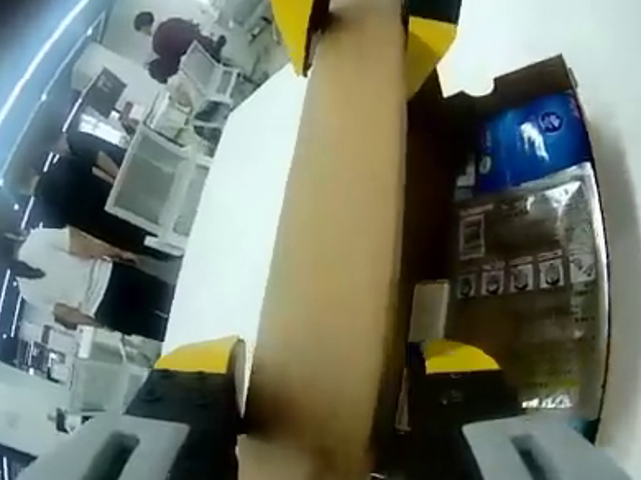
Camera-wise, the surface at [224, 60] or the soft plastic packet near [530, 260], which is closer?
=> the soft plastic packet near [530, 260]
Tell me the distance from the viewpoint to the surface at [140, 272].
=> approximately 176.3 cm
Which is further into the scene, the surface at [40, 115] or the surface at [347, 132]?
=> the surface at [40, 115]
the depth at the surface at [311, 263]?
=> approximately 10.2 cm
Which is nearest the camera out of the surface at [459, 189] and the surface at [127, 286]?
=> the surface at [459, 189]
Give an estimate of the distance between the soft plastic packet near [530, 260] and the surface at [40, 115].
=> approximately 544.5 cm
